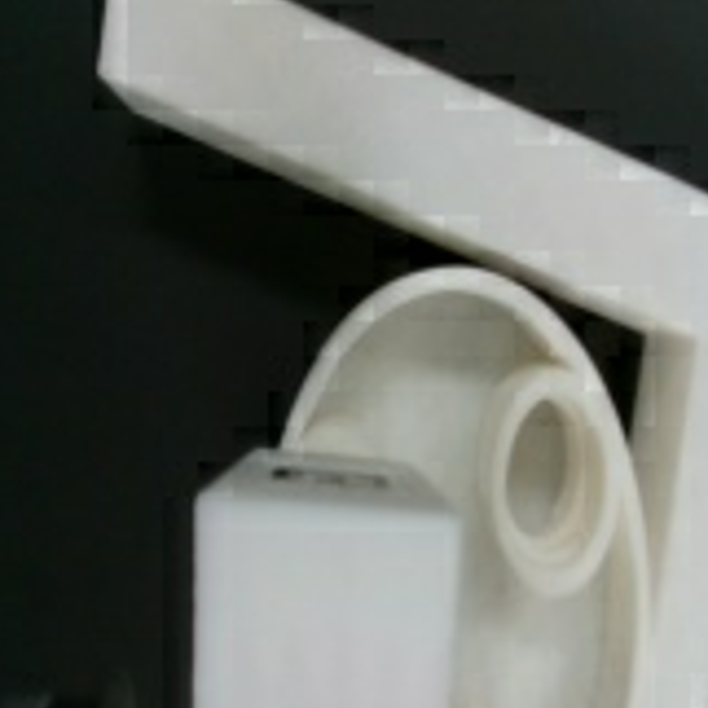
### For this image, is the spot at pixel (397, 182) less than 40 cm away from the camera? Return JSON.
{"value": true}

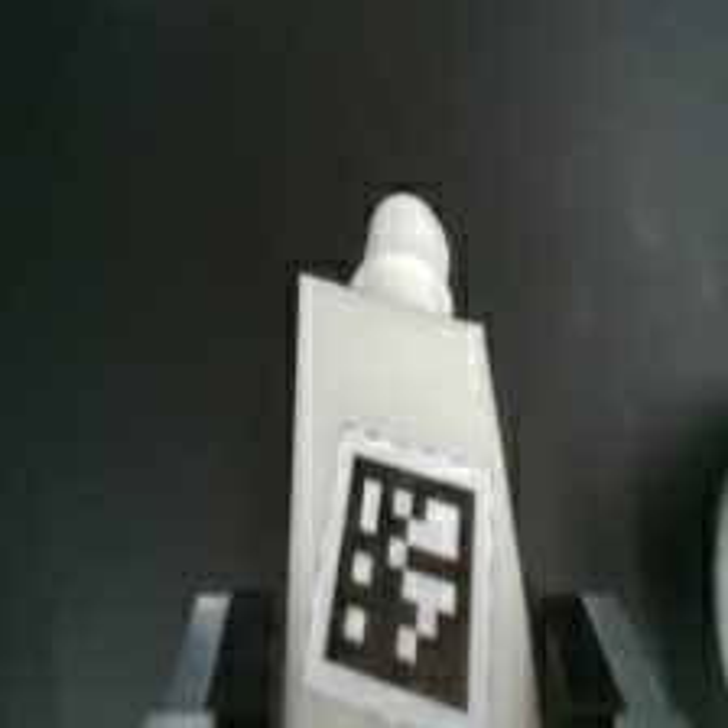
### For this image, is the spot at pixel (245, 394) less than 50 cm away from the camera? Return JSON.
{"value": true}

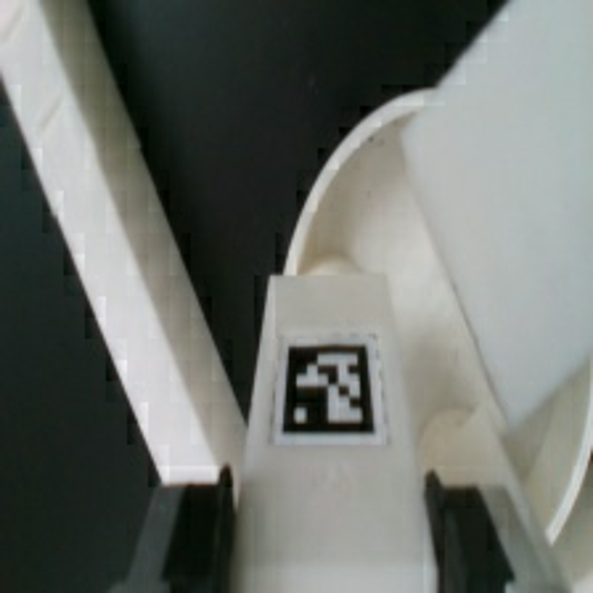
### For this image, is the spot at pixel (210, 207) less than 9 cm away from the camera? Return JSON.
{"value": false}

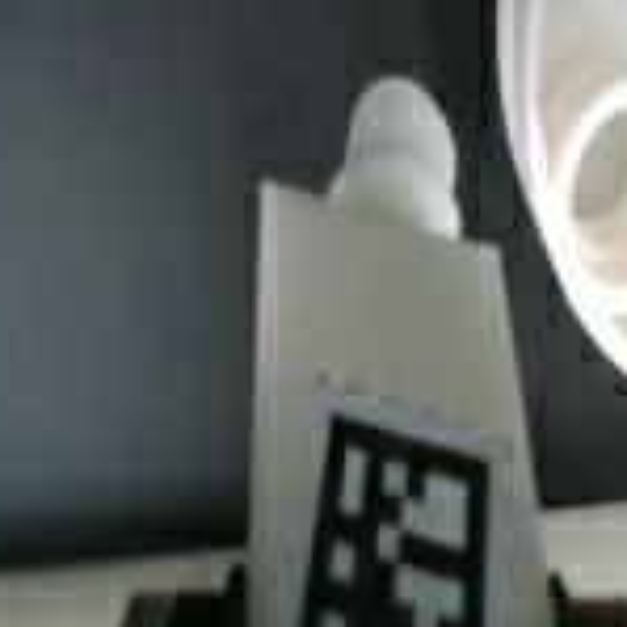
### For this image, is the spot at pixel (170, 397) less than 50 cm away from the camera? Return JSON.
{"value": true}

